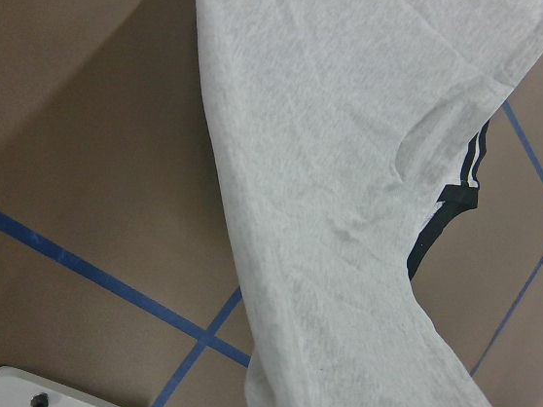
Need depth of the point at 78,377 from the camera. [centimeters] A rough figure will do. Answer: Approx. 33 cm.
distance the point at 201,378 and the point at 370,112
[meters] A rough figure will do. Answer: Approx. 0.27 m.
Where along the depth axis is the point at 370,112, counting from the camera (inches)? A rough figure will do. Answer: Approx. 16 in.
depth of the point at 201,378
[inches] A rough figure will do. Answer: Approx. 15 in.
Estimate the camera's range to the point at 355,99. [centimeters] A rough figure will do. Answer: Approx. 38 cm.
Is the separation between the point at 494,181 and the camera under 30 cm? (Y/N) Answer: N.
